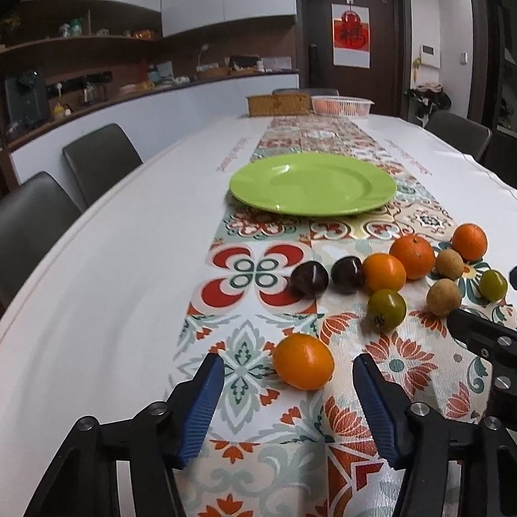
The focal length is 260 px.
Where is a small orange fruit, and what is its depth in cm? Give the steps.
Pixel: (303, 360)
Opposite edges: (281, 341), (326, 383)
Size in pixels = √((326 - 281)² + (383 - 341)²) = 62 px
True size ≈ 3.4 cm
Depth = focal length · true size / size in pixels = 260 · 3.4 / 62 = 14.3 cm
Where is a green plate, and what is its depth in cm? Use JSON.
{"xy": [313, 183], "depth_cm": 33.9}
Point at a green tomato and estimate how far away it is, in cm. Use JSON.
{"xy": [386, 308], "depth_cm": 16.2}
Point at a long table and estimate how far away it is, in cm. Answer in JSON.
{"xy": [76, 265], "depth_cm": 25.2}
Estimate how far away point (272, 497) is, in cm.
10.3
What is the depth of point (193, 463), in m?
0.115
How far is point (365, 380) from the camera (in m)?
0.097
